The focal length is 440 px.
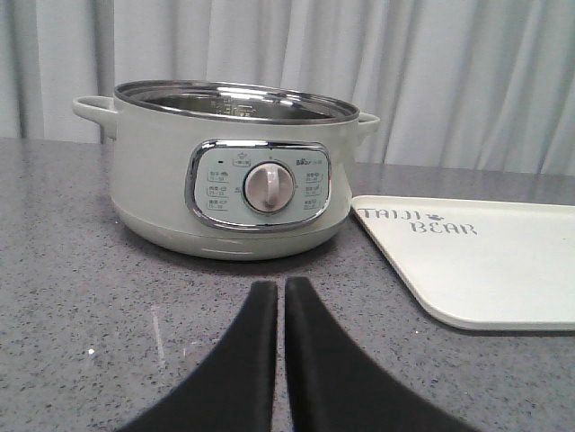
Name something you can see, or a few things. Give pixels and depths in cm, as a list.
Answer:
- pot (234,180): 34.5 cm

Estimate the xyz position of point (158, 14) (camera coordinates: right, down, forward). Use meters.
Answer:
(-0.186, -0.285, 0.703)

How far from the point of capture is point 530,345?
333mm

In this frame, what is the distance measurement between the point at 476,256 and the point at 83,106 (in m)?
0.408

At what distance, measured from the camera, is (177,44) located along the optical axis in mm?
735

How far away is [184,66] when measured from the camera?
747 millimetres

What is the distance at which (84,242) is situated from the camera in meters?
0.418

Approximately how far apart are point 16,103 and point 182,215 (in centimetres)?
53.9

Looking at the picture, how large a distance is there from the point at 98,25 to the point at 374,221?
0.531 meters

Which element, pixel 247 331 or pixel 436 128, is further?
pixel 436 128

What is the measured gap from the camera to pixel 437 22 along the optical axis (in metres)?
0.738

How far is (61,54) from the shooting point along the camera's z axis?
0.703m

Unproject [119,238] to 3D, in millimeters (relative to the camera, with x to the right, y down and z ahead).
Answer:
(-152, 40, 432)

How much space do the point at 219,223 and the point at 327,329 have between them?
0.886 ft

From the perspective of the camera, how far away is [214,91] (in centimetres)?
54.6

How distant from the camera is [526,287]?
16.05 inches

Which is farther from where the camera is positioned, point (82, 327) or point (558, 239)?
point (558, 239)

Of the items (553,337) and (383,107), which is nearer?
(553,337)
